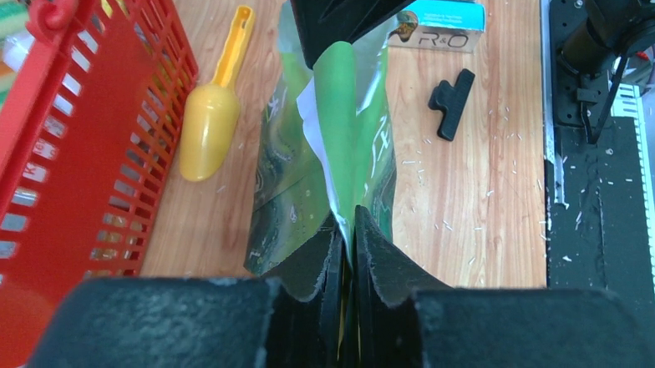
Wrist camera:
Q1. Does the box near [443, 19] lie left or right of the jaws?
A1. Right

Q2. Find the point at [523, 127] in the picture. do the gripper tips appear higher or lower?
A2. Lower

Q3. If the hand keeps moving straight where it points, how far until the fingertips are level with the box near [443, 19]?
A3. 13.6 in

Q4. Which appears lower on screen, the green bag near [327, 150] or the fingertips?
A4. The fingertips

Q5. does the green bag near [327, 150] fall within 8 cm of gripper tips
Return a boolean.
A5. True

